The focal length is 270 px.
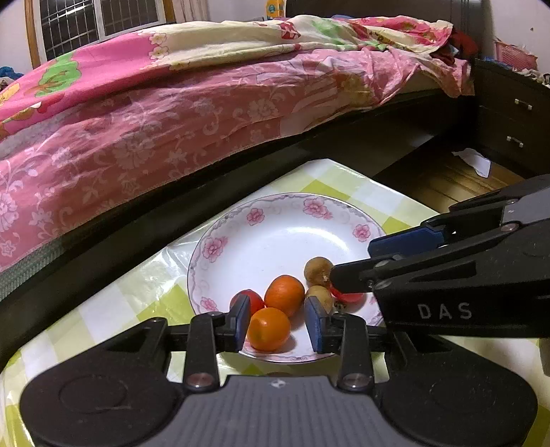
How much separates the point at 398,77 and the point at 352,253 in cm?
42.2

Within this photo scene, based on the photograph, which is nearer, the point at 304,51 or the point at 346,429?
the point at 346,429

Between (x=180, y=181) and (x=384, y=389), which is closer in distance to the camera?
(x=384, y=389)

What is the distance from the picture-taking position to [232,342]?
0.104 metres

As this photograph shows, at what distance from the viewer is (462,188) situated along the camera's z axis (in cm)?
81.1

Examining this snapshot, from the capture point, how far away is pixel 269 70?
31.6 cm

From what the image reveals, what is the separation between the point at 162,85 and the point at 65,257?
0.220m

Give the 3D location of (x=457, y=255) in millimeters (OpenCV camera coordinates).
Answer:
(69, 11, 82)

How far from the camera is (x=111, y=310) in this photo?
0.228 m

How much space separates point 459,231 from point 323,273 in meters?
0.121

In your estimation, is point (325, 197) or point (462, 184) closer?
point (325, 197)

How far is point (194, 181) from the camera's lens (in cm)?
29.6

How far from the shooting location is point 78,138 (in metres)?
0.204

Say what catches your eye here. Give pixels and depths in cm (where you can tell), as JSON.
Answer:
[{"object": "red tomato", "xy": [254, 299]}, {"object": "dark drawer cabinet", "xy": [513, 116]}, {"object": "orange", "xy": [268, 328], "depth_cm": 17.2}, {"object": "pink floral quilt", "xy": [169, 110], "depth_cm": 25.1}]

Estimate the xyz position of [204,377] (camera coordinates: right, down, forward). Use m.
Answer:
(-0.018, 0.040, 0.058)

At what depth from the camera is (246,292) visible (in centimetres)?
20.5

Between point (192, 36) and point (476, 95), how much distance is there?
1.281 metres

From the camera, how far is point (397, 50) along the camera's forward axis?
0.505m
